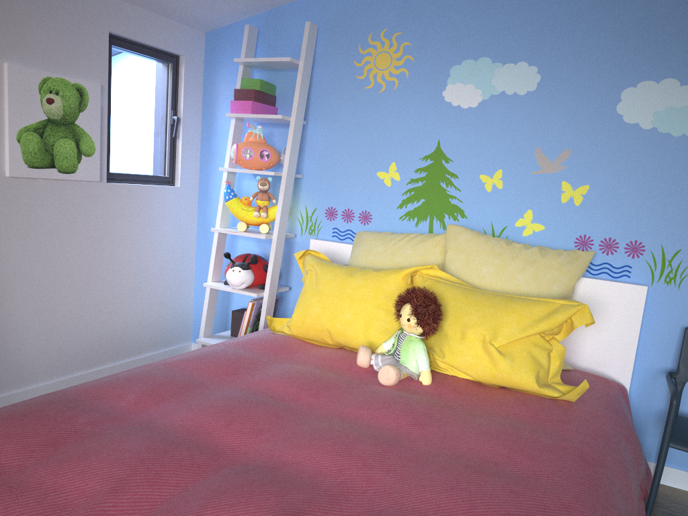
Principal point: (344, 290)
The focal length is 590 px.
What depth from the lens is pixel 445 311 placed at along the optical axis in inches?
82.6

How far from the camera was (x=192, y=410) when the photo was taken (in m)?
1.59

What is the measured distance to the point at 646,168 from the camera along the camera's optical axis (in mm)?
2352

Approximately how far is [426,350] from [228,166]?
1554 millimetres

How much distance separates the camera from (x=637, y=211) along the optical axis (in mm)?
2384

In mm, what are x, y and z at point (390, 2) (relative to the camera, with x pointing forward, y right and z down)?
(2761, 217, -1338)

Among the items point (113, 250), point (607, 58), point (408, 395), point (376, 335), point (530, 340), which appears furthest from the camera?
point (113, 250)

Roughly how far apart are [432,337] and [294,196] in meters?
1.33

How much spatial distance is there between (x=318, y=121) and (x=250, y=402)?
5.87ft

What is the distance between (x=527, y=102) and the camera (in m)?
2.53

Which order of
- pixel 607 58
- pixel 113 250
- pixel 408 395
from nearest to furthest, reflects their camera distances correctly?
pixel 408 395
pixel 607 58
pixel 113 250

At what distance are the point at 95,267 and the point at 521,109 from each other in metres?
2.10

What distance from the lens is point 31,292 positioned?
2601mm

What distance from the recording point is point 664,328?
2388 mm

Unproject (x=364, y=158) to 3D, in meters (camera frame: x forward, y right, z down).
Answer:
(2.92, 0.10, -0.65)

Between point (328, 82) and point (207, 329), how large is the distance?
1.41m

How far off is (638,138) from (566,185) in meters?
0.32

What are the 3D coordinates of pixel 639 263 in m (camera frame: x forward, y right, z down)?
(2.40, 1.20, -0.11)

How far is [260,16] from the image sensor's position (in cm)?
310

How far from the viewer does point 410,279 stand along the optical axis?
2232mm

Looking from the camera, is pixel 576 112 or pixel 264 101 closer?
pixel 576 112

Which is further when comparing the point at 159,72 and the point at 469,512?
the point at 159,72
